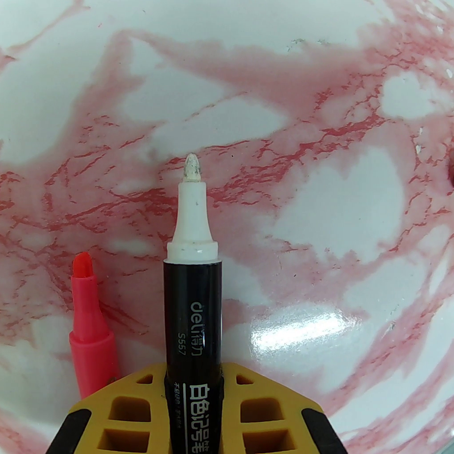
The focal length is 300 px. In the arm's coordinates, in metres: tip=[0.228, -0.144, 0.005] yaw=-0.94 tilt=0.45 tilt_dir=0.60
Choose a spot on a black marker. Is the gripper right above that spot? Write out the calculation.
Black marker: at (191, 267)
Spot straight below the gripper: (178, 366)
Offset right in the image ≈ 0.003 m
Offset up in the image ≈ 0.038 m
Image right, in the arm's axes = (cos(yaw), sin(yaw)) = (cos(-0.94), sin(-0.94)) = (0.590, -0.808)
Image up, in the arm's axes = (-sin(yaw), cos(yaw)) = (0.808, 0.590)
Move = offset right · image right + offset up · image up = 0.003 · (0.590, -0.808) + 0.038 · (0.808, 0.590) = (0.032, 0.020) m
Goal = tip + move = (0.228, -0.144) + (0.032, 0.020) = (0.260, -0.124) m
Length of the move = √(0.032² + 0.020²) = 0.038 m
Lined up (within 0.02 m)? 0.038 ≥ 0.02, so no
